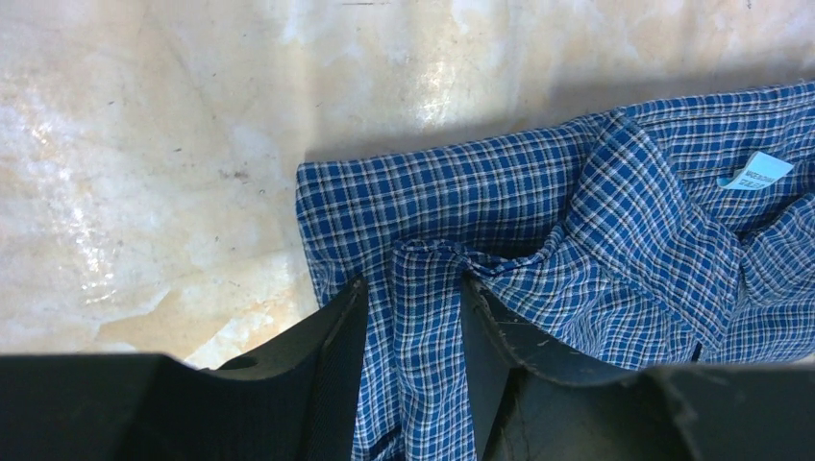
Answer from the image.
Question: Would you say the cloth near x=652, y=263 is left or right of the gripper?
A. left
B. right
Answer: B.

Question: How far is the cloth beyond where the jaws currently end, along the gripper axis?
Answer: 1.5 cm.

